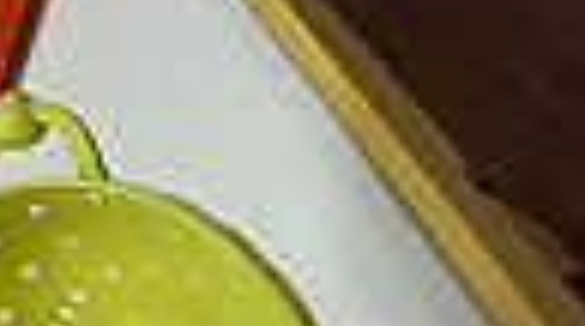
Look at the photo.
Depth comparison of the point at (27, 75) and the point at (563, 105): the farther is the point at (563, 105).
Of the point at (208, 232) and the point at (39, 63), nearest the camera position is the point at (208, 232).
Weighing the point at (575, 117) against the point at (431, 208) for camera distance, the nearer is the point at (431, 208).
